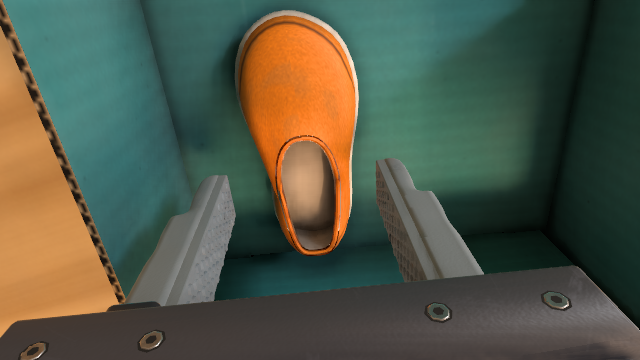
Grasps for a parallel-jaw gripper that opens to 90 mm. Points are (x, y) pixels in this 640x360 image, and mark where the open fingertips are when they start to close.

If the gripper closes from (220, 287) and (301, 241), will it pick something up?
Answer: No

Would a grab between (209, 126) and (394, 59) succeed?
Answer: No

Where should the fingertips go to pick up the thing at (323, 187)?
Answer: [[239, 153], [387, 112]]

